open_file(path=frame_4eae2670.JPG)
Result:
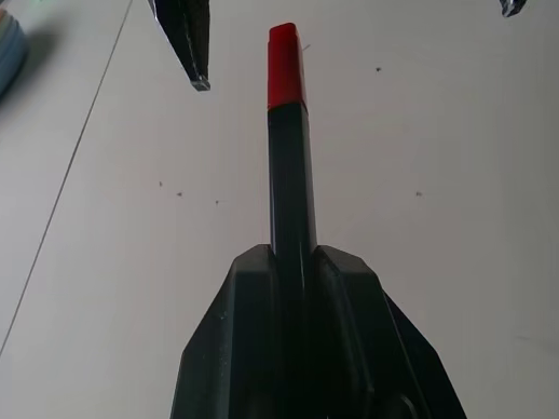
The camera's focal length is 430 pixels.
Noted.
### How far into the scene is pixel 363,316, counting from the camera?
around 67 mm

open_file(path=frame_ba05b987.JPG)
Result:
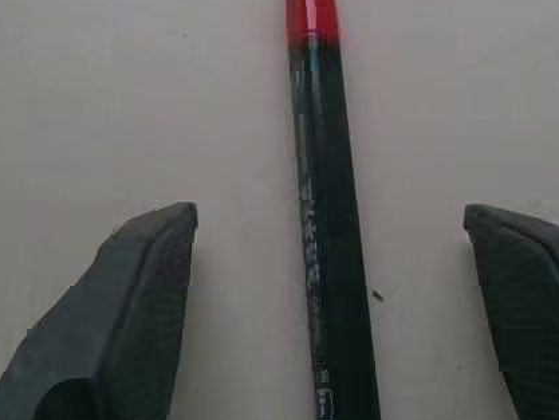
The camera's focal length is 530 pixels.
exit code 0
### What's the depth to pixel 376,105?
around 118 mm

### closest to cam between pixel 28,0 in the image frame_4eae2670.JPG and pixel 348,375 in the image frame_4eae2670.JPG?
pixel 348,375 in the image frame_4eae2670.JPG

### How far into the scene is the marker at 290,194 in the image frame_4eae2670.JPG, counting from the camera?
around 100 mm

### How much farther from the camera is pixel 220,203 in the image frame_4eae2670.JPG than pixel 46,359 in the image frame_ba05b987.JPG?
144 mm

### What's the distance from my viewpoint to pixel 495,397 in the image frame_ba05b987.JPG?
around 95 mm

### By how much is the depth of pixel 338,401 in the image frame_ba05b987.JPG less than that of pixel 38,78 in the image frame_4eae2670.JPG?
319 mm

